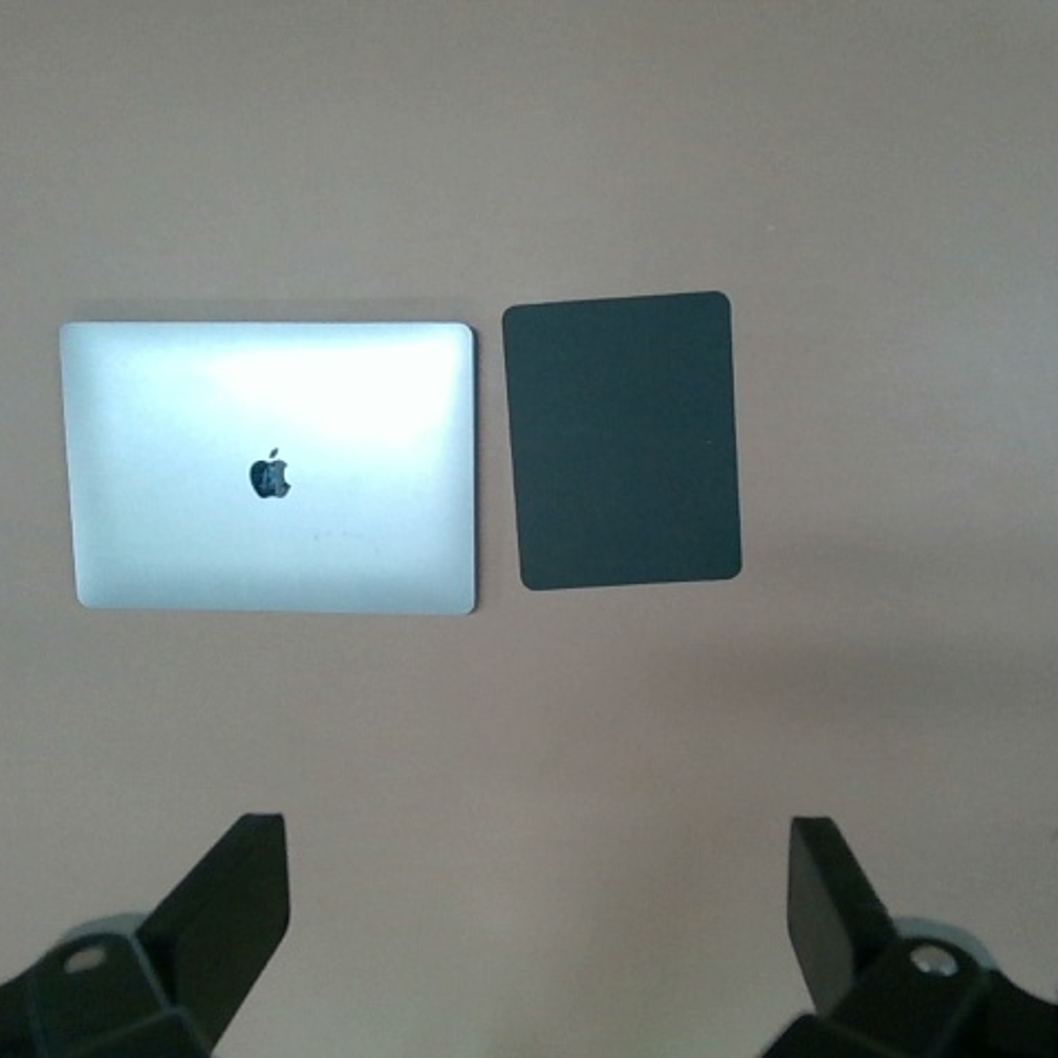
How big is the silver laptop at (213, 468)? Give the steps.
Physical size ≈ 30.4 cm
Edges: (69, 468), (472, 468)
Apparent size = 472 - 69 = 403 px
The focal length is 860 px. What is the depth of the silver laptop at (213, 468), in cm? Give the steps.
Depth = focal length * physical size / apparent size = 860 * 30.4 / 403 = 64.9 cm
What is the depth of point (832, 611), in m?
0.638
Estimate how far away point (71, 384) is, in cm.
62.4
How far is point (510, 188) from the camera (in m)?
0.605
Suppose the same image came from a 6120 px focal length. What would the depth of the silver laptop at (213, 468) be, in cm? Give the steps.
Depth = focal length * physical size / apparent size = 6120 * 30.4 / 403 = 461.7 cm
